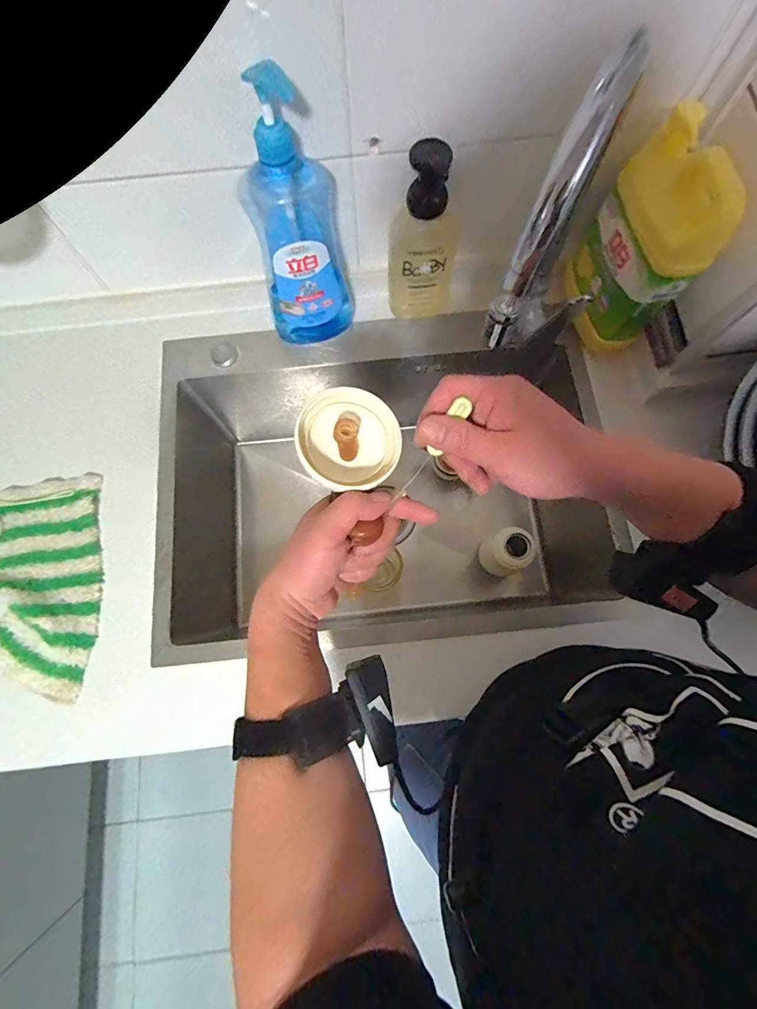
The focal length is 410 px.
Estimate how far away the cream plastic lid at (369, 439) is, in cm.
31.9
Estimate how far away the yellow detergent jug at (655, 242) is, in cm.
48.2
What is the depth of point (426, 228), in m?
0.489
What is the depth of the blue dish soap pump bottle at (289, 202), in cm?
48.2
